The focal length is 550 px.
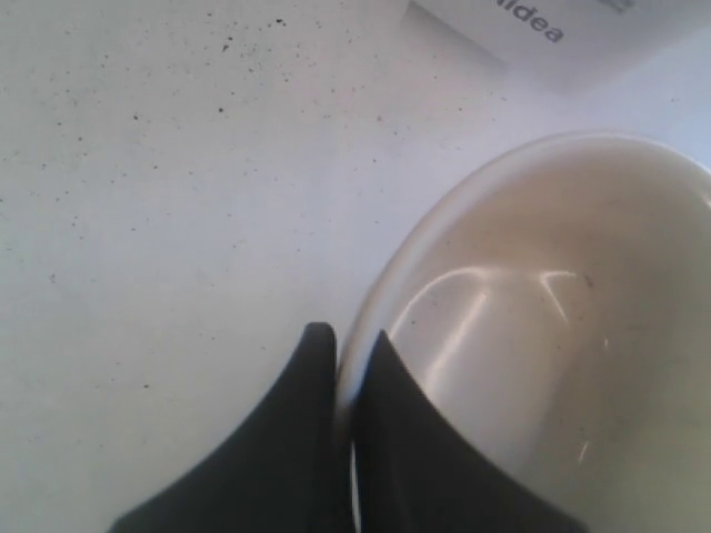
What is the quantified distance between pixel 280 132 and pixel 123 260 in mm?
67

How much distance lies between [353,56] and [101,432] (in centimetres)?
15.2

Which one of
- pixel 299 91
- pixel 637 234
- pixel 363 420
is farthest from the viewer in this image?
pixel 299 91

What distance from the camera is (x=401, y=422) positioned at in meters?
0.084

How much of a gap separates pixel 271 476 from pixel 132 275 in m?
0.122

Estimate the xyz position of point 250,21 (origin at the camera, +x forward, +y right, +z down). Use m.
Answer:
(0.196, -0.037, -0.079)

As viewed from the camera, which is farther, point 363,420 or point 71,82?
point 71,82

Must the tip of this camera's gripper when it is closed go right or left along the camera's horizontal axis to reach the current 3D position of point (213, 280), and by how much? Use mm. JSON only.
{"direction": "left", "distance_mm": 45}

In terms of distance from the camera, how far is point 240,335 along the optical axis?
0.179 meters

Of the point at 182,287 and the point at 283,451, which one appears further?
the point at 182,287

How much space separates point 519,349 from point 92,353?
0.130 meters

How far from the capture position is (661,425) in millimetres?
153

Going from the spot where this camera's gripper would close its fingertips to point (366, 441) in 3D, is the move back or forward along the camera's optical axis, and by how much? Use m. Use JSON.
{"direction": "back", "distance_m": 0.032}

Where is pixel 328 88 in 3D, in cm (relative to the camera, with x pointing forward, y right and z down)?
(19.8, -0.9, -5.6)

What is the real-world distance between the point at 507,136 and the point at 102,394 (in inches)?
6.60

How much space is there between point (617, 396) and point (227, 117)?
0.497ft

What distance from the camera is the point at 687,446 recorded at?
0.149 m

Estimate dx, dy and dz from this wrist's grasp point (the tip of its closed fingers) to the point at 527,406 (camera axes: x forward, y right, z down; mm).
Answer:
(45, 53, 17)

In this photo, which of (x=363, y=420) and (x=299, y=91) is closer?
(x=363, y=420)

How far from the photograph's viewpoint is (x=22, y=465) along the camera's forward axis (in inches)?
6.33

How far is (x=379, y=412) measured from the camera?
8.7 cm

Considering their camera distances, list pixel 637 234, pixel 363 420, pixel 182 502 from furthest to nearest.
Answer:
pixel 637 234 > pixel 363 420 > pixel 182 502

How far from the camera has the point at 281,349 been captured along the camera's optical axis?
0.596 feet

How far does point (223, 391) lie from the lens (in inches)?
6.94

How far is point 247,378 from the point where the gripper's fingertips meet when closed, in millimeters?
68

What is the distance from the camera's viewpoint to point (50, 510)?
0.529ft

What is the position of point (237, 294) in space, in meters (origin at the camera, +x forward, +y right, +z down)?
(0.180, -0.038, 0.017)
